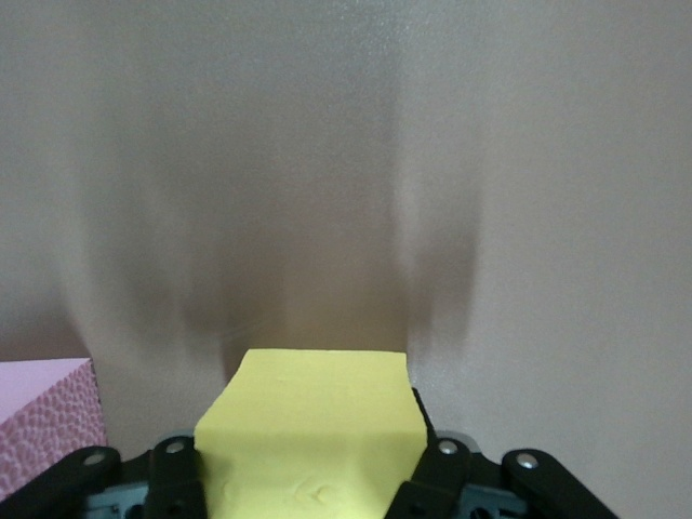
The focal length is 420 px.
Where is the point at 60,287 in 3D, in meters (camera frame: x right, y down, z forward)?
(-0.109, 0.009, 0.156)

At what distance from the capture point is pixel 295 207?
15.0 centimetres

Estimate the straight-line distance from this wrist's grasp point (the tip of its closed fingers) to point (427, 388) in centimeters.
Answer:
4.3

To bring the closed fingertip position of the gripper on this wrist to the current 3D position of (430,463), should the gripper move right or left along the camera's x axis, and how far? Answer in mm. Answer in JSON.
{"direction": "right", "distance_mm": 31}

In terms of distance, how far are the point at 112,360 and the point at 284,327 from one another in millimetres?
70

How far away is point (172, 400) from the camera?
167mm

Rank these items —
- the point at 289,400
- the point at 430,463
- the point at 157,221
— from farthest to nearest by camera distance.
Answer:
the point at 157,221 → the point at 289,400 → the point at 430,463

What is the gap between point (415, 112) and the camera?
14.3 cm

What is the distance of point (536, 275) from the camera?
0.155 m

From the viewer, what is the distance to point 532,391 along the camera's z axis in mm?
166

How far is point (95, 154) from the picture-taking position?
14.6cm

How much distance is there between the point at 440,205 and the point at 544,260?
0.144ft

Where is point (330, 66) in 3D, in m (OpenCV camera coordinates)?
(-0.006, -0.066, 0.140)

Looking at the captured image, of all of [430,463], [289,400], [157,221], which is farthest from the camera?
[157,221]

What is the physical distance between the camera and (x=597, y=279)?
156 mm

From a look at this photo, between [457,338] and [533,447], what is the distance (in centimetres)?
5.9

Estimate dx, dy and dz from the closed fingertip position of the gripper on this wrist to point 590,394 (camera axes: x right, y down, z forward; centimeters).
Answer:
(10.7, -1.0, 0.2)

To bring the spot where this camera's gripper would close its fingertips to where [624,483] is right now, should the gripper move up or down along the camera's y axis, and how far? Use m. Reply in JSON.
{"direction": "down", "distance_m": 0.030}

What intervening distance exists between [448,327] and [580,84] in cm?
9.6

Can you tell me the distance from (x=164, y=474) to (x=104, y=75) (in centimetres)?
12.7

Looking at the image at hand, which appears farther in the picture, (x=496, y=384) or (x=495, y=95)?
(x=496, y=384)

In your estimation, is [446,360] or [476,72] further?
[446,360]

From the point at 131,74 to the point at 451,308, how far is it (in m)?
0.139

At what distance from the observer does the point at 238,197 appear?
149 millimetres

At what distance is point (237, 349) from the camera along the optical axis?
162mm

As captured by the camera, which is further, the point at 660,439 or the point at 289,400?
the point at 660,439

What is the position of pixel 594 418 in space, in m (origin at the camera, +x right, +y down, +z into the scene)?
(0.099, 0.063, 0.168)
